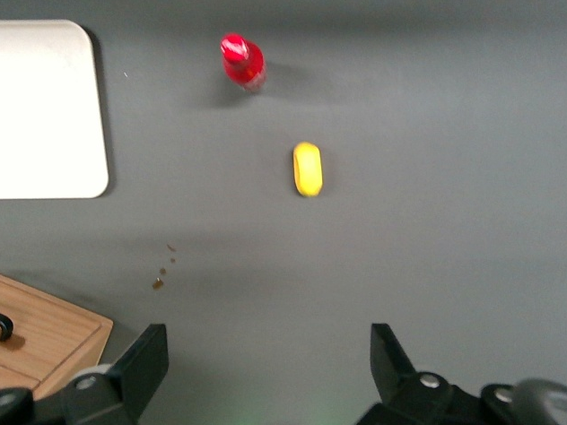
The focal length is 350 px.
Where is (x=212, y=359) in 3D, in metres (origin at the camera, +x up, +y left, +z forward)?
(-0.273, 0.133, 0.643)

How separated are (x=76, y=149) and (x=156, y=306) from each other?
29.8 cm

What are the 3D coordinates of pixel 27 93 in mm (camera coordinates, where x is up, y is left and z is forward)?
(187, 403, 542)

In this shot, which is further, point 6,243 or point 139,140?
point 6,243

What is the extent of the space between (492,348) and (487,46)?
52.8 cm

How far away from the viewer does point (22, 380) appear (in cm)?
45.2

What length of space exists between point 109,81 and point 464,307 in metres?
0.713

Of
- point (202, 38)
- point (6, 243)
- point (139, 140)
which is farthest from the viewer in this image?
point (6, 243)

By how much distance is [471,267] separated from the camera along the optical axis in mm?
602

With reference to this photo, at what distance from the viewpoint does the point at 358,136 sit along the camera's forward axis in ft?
1.819

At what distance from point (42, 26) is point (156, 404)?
0.679m

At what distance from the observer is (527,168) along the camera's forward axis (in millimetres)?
564

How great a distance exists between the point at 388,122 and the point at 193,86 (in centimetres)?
31.3

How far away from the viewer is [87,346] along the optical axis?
551 millimetres

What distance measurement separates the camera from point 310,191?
21.12 inches

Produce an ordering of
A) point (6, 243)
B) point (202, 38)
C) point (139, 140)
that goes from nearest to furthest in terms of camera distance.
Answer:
point (202, 38) → point (139, 140) → point (6, 243)

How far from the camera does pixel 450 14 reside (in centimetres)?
51.5

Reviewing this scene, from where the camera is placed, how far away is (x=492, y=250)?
1.952 feet

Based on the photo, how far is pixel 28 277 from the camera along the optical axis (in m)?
0.610

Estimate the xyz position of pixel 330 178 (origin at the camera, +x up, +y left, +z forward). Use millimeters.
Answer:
(55, -77, 569)

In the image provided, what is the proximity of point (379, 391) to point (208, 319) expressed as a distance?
547 millimetres

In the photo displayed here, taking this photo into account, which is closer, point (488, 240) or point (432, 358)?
point (488, 240)

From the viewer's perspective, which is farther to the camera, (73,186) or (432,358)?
(432,358)
